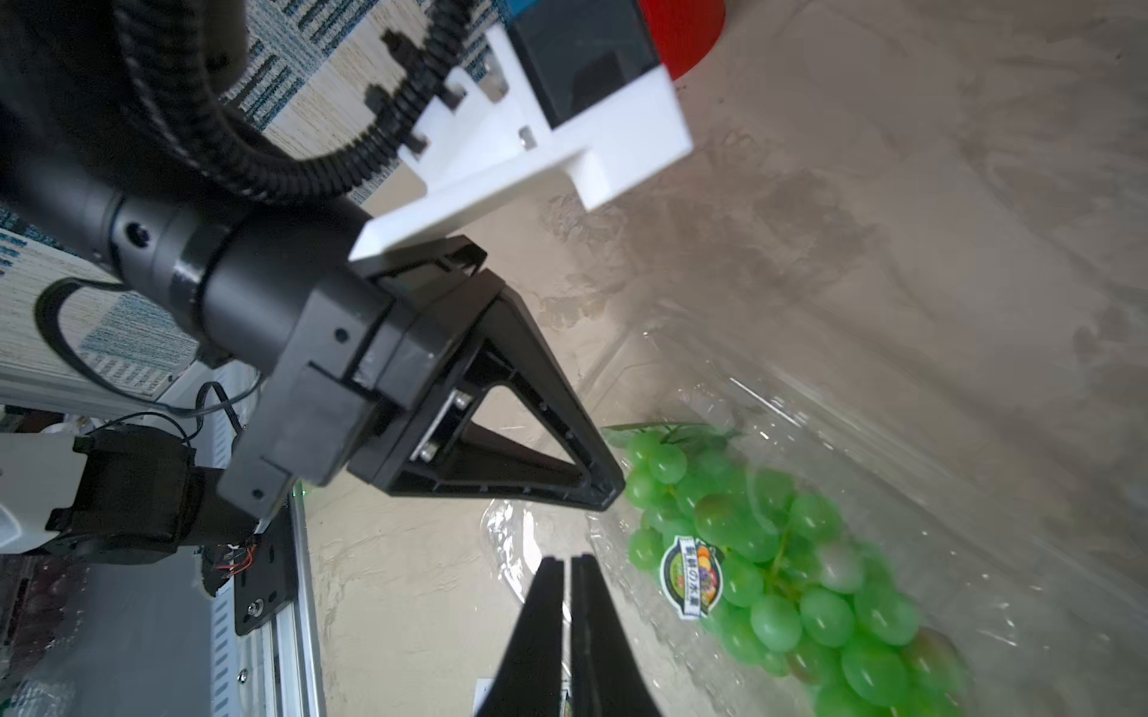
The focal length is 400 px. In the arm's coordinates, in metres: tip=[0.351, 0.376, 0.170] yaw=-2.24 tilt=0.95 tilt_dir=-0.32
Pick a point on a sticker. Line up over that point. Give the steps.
Sticker: at (691, 561)
Where the gripper would land: (691, 563)
Offset right in the image ≈ 0.017 m
Offset up in the image ≈ 0.003 m
Image right, in the arm's axes = (cos(yaw), sin(yaw)) = (cos(-2.24), sin(-2.24)) = (-0.620, -0.784)
Image up, in the arm's axes = (-sin(yaw), cos(yaw)) = (0.784, -0.620)
Move = offset right × image right + offset up × image up = 0.017 × (-0.620, -0.784) + 0.003 × (0.784, -0.620) = (-0.008, -0.015) m
Goal = tip + move = (0.351, 0.376) + (-0.008, -0.015) = (0.343, 0.361) m
Length of the move = √((-0.008)² + (-0.015)²) = 0.017 m
Lined up already (within 0.02 m)? 0.017 < 0.02, so yes
